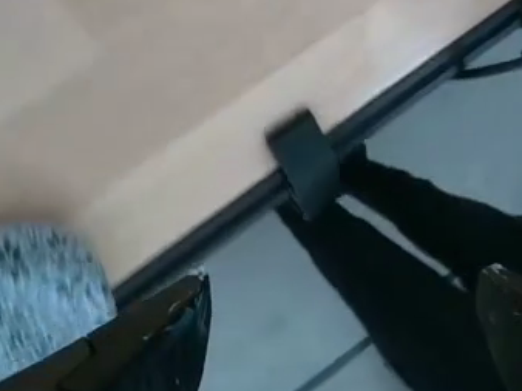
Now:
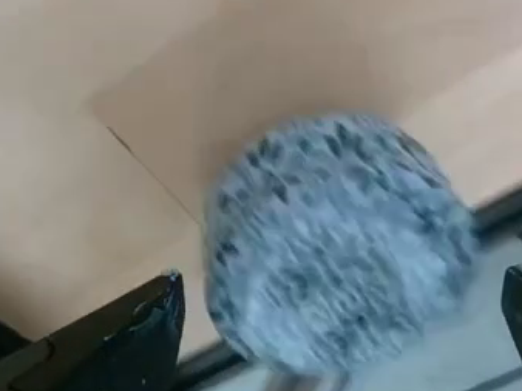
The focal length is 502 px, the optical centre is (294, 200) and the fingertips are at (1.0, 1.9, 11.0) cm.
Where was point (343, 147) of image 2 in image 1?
[6, 251]
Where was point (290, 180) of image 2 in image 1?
out of view
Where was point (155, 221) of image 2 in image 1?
out of view
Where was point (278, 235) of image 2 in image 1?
out of view
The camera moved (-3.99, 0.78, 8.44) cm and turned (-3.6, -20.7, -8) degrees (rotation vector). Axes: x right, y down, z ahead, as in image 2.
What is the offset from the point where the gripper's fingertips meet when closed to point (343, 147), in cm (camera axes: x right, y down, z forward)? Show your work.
Match in image 1: (6, 251)
Lens distortion: small
With the camera's turn undone = (6, 251) rotated by (3.6, 20.7, 8) degrees = (212, 191)
Disparity in x = 212 − 343 = -131 px
Pixels from centre = 212 − 294 = -82 px
Depth = (focal length × move right − pixels from centre × move ahead) / disparity = (502 × (-3.99) − (-82) × 8.44) / (-131) = (-2002.98 − (-692.08)) / (-131) = -1310.9 / (-131) = 10.0 cm
Right of the camera = (x − centre x) × depth / focal length = (343 − 294) × 10.0 / 502 = 1.0 cm
Down from the camera = (y − centre y) × depth / focal length = (147 − 200) × 10.0 / 502 = -1.1 cm
From the fingertips = (right, down, depth) − fingertips = (1.0, -1.1, 10.0) − (1.0, 1.9, 11.0) = (0.0, -3.0, -1.0) cm
Between the fingers? no
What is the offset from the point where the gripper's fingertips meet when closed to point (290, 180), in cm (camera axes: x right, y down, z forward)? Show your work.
Match in image 1: out of view, so can't triangulate
Estimated depth ≈ 9.6 cm
Right of the camera = (x − centre x) × depth / focal length = (290 − 294) × 9.6 / 502 = -0.1 cm
Down from the camera = (y − centre y) × depth / focal length = (180 − 200) × 9.6 / 502 = -0.4 cm
From the fingertips = (right, down, depth) − fingertips = (-0.1, -0.4, 9.6) − (1.0, 1.9, 11.0) = (-1.1, -2.3, -1.4) cm
Between the fingers? no
